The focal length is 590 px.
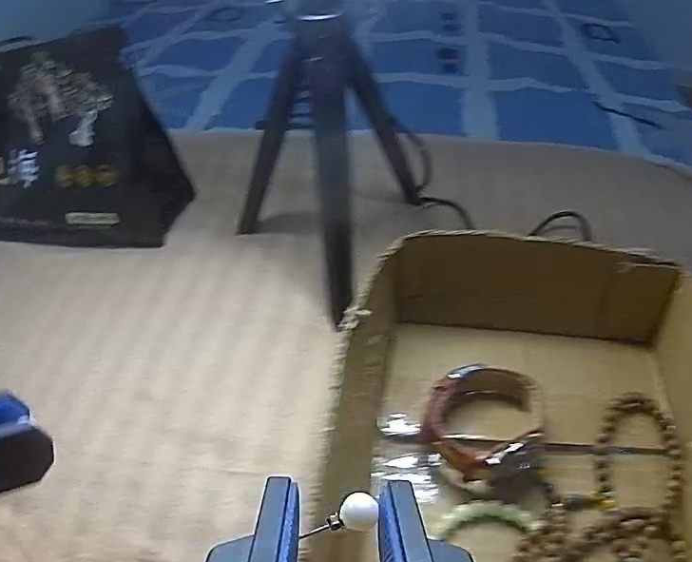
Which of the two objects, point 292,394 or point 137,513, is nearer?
point 137,513

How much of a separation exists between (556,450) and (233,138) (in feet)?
1.278

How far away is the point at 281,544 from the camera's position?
0.307ft

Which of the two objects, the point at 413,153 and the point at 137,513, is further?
the point at 413,153

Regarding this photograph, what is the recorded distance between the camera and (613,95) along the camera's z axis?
1.991 feet

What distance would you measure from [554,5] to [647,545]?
3.065ft

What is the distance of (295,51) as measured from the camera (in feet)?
1.023

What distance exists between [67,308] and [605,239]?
38.5 cm

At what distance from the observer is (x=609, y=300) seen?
30.5 cm

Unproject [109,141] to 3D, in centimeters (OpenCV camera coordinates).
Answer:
(-16.3, -10.0, 37.7)

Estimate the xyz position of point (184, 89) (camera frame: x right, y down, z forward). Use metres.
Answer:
(-0.188, -0.230, 0.652)

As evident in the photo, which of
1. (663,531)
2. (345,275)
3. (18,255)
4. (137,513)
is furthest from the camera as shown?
(18,255)

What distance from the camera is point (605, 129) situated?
0.541m

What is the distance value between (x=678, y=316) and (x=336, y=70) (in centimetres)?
22.7

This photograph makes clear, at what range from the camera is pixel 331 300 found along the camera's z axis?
35.0cm

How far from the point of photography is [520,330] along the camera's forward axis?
327mm

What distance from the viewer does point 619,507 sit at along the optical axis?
24.1 centimetres

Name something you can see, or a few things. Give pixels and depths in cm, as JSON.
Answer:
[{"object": "blue patterned blanket", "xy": [477, 71], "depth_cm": 64.9}]
